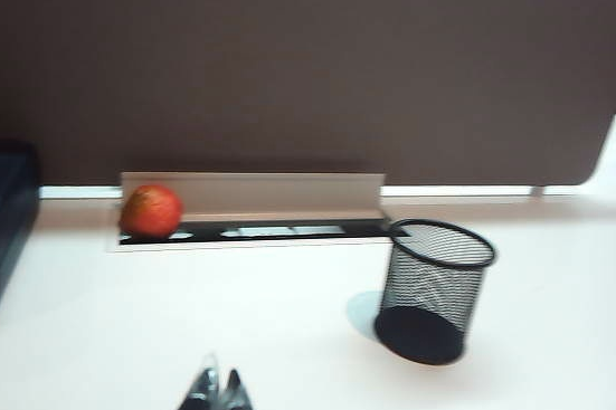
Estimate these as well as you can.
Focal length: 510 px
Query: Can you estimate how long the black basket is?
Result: It comes to about 13.0 cm.
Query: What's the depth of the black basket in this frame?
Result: Depth: 41.9 cm.
